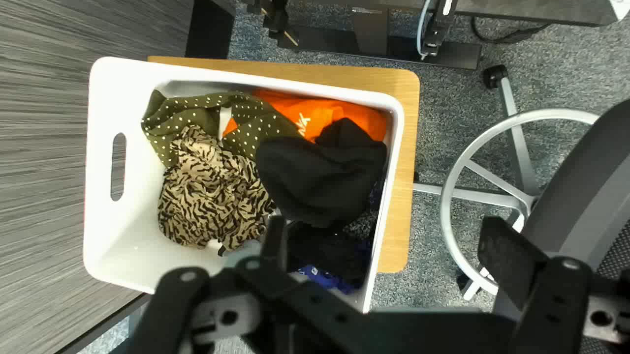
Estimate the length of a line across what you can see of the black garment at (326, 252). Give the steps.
Actual size ≈ 6.1 cm
Edges: (323, 269), (332, 228)
Size in pixels = √((332 - 323)² + (269 - 228)²) = 42 px
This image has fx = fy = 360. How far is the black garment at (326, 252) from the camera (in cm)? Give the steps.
Distance from the camera = focal length · actual size / size in pixels = 360 · 6.1 / 42 = 52.3 cm
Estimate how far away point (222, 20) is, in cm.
122.6
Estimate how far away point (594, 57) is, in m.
1.058
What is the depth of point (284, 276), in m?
0.108
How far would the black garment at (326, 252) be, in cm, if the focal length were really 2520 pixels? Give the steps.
Distance from the camera = focal length · actual size / size in pixels = 2520 · 6.1 / 42 = 366.0 cm
